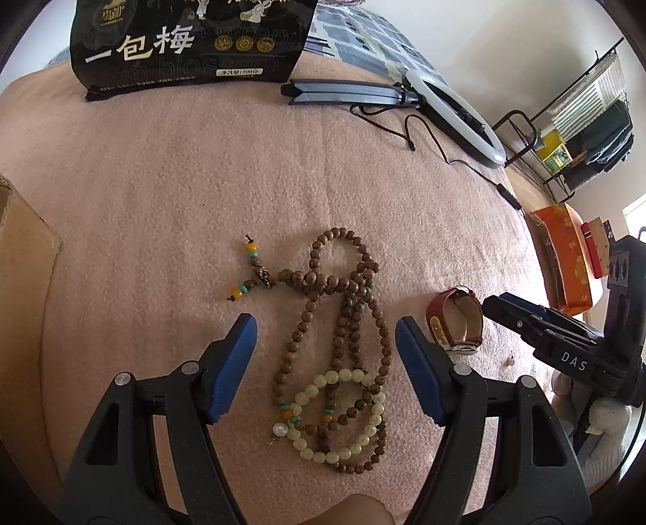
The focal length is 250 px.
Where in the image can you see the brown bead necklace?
[343, 307]

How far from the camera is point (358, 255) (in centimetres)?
17.2

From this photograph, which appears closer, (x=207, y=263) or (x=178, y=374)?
(x=178, y=374)

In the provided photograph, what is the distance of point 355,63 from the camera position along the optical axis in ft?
1.111

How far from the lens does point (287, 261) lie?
15.1 cm

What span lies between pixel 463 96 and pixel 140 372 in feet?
6.813

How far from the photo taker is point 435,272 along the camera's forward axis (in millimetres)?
195

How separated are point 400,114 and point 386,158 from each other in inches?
4.47

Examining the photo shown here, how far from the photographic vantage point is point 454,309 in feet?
0.620

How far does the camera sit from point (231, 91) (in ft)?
0.623

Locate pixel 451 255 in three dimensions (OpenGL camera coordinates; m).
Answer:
(0.119, -0.001, -0.212)

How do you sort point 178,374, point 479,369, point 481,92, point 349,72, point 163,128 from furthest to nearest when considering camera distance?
point 481,92, point 349,72, point 479,369, point 163,128, point 178,374

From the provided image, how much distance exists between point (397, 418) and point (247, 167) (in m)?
0.204

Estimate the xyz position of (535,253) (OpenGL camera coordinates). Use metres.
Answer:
(0.378, 0.003, -0.326)

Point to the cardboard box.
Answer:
(16, 250)

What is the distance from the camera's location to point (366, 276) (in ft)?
0.523

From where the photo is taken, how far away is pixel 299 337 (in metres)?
0.131

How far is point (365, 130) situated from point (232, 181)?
0.154 metres

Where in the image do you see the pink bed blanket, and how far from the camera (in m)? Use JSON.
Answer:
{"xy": [162, 194], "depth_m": 0.134}

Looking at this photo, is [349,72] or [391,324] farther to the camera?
[349,72]
